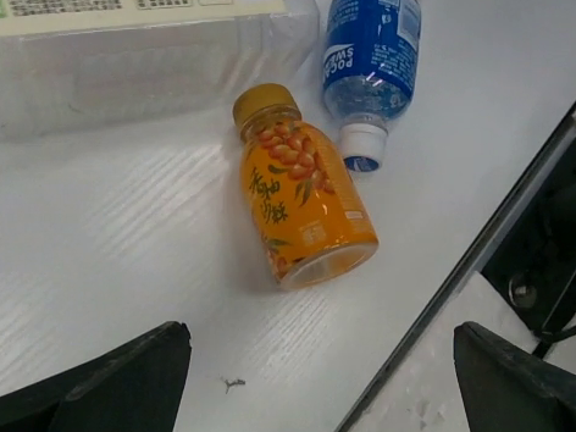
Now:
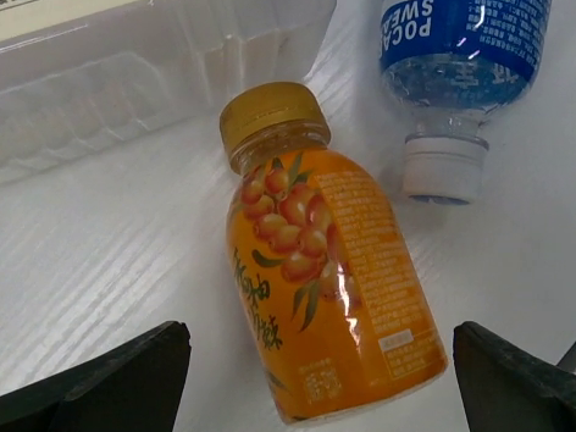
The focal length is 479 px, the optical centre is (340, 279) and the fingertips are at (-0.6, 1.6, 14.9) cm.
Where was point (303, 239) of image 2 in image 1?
[300, 158]
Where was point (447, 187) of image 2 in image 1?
[368, 152]
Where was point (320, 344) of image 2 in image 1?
[312, 213]
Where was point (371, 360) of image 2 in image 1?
[342, 221]
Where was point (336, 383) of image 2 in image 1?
[322, 233]
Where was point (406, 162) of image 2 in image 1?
[342, 139]
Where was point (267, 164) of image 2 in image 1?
[272, 124]
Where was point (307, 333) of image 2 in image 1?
[304, 207]
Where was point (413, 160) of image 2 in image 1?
[347, 136]
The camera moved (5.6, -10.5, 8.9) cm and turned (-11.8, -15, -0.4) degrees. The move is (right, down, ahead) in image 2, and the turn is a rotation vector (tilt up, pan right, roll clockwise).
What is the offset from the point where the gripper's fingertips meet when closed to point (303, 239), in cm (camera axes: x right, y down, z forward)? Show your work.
In image 1: (300, 158)
Lens distortion: small
With the camera's turn undone = (300, 158) rotated by (11.8, 15, 0.4) degrees = (430, 43)
Parallax in y = 43 - 239 = -196 px
Pixels from centre = 43 - 279 = -236 px
Depth = (focal length * move down - pixels from centre * move ahead) / parallax = (479 * (-10.5) - (-236) * 8.9) / (-196) = (-5029.5 - (-2100.4)) / (-196) = -2929.1 / (-196) = 14.9 cm
Right of the camera = (x - centre x) * depth / focal length = (303 - 340) * 14.9 / 479 = -1.2 cm
Down from the camera = (y - centre y) * depth / focal length = (239 - 279) * 14.9 / 479 = -1.2 cm
Offset = (right, down, depth) - fingertips = (-1.2, -1.2, 14.9) - (-0.6, 1.6, 14.9) = (-0.6, -2.8, 0.0) cm
Between the fingers? no
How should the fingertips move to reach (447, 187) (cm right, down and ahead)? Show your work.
In image 1: (368, 152)
Lens distortion: small
With the camera's turn undone = (368, 152) rotated by (11.8, 15, 0.4) degrees = (509, 28)
Parallax in y = 28 - 187 = -159 px
Pixels from centre = 28 - 279 = -251 px
Depth = (focal length * move down - pixels from centre * move ahead) / parallax = (479 * (-10.5) - (-251) * 8.9) / (-159) = (-5029.5 - (-2233.9)) / (-159) = -2795.6 / (-159) = 17.6 cm
Right of the camera = (x - centre x) * depth / focal length = (447 - 340) * 17.6 / 479 = 3.9 cm
Down from the camera = (y - centre y) * depth / focal length = (187 - 279) * 17.6 / 479 = -3.4 cm
Offset = (right, down, depth) - fingertips = (3.9, -3.4, 17.6) - (-0.6, 1.6, 14.9) = (4.5, -5.0, 2.7) cm
Between the fingers? no
